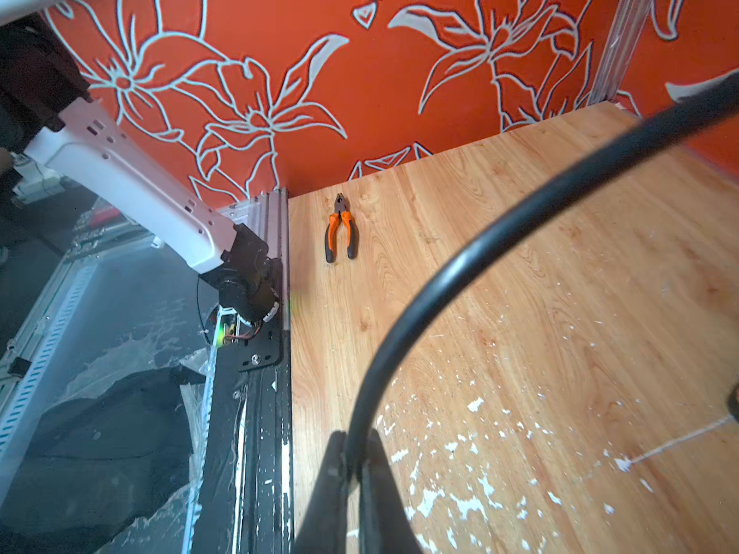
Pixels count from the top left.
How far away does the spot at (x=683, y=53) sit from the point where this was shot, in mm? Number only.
517
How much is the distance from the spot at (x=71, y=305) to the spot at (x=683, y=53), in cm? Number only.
113.2
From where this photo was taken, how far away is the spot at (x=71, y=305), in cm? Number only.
55.5
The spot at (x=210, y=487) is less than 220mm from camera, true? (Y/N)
N.
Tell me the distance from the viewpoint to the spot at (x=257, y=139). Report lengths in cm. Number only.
56.4
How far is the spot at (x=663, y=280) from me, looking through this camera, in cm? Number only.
40.0
